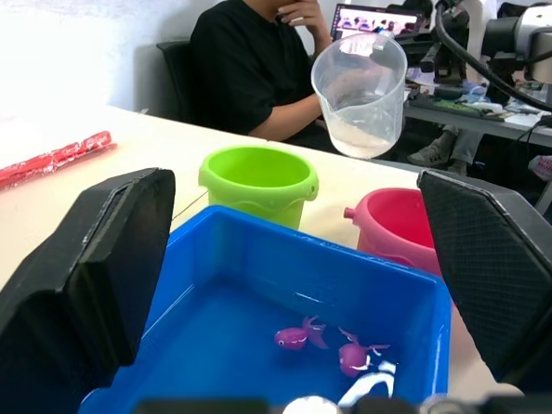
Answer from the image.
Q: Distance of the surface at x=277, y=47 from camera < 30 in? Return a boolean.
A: false
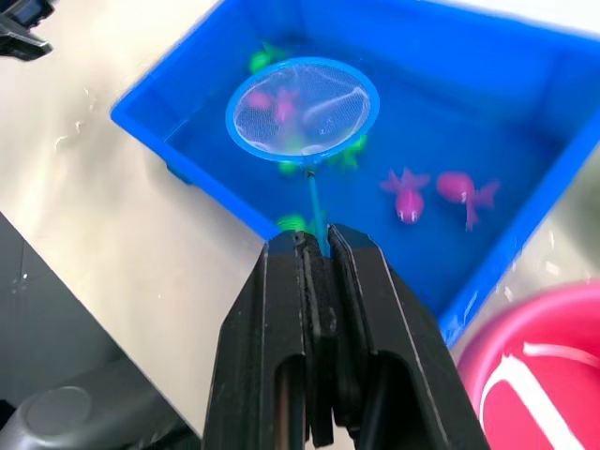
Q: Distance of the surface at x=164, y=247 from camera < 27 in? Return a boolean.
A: true
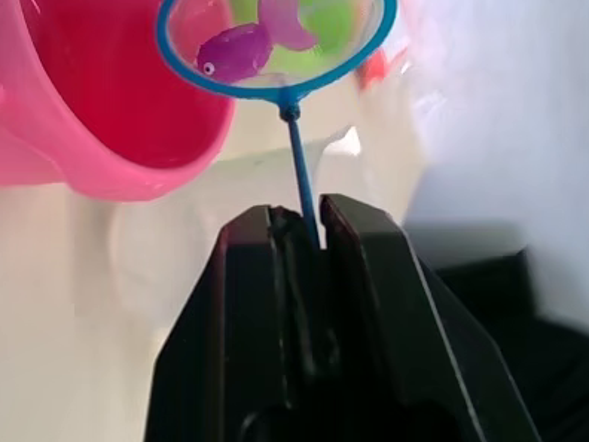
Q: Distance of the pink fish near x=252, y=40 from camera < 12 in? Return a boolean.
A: true
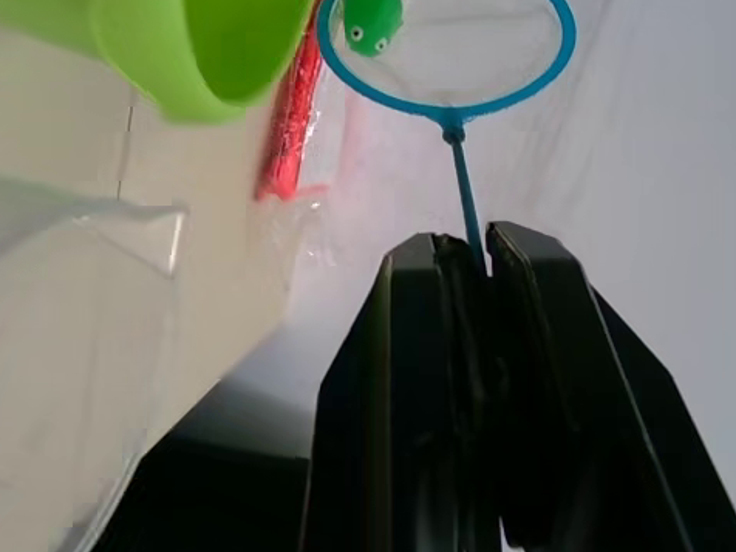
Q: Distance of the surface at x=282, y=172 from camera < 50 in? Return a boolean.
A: true
